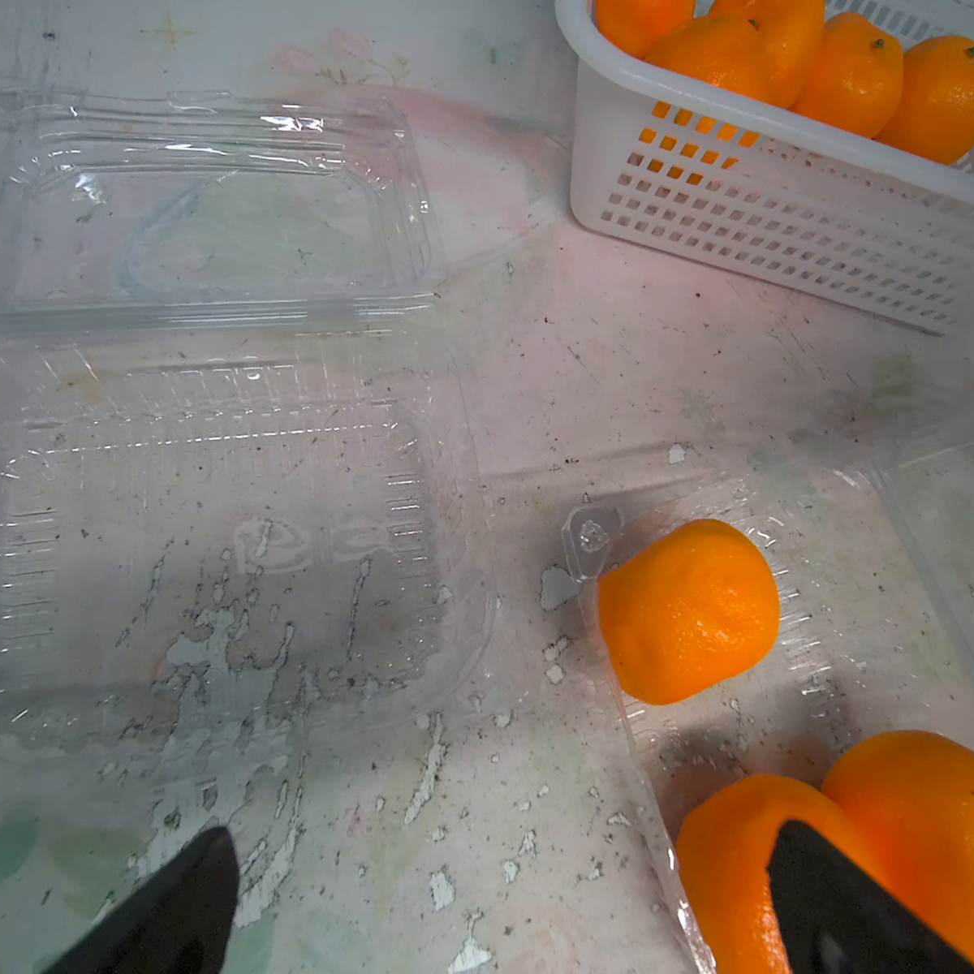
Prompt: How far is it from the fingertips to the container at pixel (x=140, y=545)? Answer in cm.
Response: 20.6

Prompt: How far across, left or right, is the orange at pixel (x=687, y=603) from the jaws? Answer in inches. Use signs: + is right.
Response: +2.6

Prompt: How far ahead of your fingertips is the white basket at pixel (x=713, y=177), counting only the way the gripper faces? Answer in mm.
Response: 255

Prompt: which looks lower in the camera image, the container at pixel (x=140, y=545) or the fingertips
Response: The fingertips.

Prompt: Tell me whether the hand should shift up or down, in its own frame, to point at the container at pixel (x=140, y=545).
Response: down

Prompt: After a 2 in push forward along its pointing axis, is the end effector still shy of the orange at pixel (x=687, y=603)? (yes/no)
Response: Yes.

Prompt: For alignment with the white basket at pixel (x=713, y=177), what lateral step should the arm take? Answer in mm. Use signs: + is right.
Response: +106

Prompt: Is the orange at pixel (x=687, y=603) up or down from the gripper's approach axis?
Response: down

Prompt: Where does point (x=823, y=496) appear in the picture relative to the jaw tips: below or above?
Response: Above.

